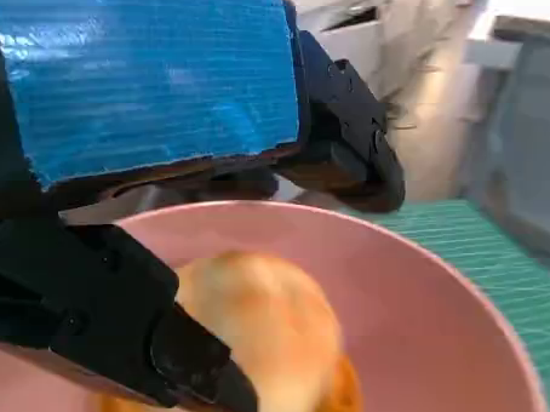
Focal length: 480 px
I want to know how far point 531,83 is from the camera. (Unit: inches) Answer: 31.5 in
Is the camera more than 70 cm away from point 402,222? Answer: no
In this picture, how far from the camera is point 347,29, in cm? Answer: 153.8 cm
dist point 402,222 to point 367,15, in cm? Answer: 151.3 cm
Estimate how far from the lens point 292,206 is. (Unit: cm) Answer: 24.6 cm
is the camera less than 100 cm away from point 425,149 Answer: no
